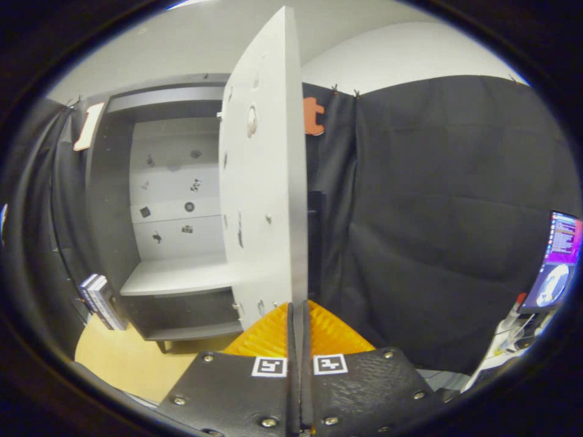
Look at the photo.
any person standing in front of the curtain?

No, nobody is in view.

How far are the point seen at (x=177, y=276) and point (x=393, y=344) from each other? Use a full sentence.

A string stretched from the point seen at (x=177, y=276) to point (x=393, y=344) would measure 118.4 cm.

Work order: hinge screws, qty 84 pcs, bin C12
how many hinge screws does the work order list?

It lists 84 pcs of hinge screws.

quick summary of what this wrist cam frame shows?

A gripper with orange fingers and two black-and-white markers is in front of a dark cabinet with a white door standing open, with black curtains around it and a light wood surface at lower left.

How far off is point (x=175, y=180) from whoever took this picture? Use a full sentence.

The camera sees point (x=175, y=180) at a depth of 64.6 cm.

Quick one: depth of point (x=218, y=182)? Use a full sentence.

The distance from the camera to point (x=218, y=182) is 72.2 cm.

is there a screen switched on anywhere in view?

Yes, at the right edge.

